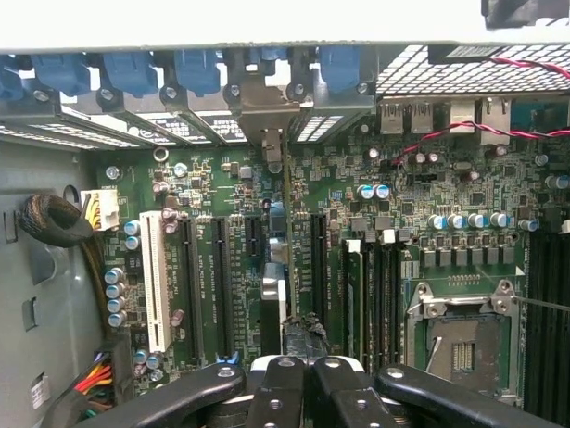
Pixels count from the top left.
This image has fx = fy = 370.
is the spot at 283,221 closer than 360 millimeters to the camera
Yep
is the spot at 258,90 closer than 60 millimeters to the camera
Nope
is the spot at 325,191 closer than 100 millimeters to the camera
Nope
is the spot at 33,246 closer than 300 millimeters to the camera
Yep
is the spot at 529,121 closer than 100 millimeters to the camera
Nope
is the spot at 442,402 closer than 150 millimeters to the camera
Yep
